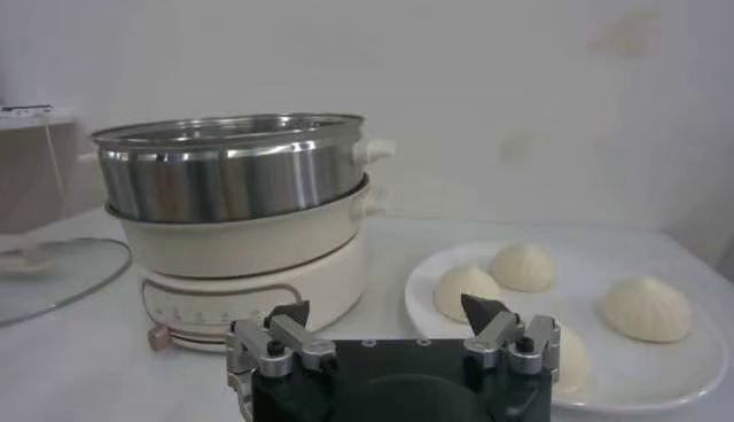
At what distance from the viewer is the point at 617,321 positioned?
40.9 cm

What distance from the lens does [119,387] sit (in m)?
0.355

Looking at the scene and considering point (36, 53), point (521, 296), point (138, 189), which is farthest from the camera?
point (36, 53)

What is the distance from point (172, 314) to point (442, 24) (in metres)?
0.588

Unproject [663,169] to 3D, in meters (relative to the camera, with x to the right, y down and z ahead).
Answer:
(0.490, -0.081, 0.624)

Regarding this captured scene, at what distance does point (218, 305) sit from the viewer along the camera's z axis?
36.0 centimetres

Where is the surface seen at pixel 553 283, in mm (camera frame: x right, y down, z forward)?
(242, 87, 496)

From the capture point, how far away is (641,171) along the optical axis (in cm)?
63.3

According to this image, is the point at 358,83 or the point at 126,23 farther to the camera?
the point at 126,23

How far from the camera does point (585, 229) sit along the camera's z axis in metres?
0.676

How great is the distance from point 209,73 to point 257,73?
4.37 inches

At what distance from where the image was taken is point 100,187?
930 millimetres

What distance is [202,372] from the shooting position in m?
0.370

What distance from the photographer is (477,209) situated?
2.376 ft

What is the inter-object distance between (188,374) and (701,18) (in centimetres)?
81.4

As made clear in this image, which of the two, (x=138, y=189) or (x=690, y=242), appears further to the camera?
(x=690, y=242)

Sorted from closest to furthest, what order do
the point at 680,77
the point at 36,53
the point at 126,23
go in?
the point at 680,77 → the point at 126,23 → the point at 36,53

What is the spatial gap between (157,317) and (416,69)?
1.807ft

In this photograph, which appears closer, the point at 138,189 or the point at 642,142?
the point at 138,189

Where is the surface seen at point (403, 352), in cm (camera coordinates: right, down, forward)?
(1.4, 5.6, 15.7)

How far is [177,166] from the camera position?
307 mm

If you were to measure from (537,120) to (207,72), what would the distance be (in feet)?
2.153

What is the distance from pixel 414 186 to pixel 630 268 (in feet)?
1.231
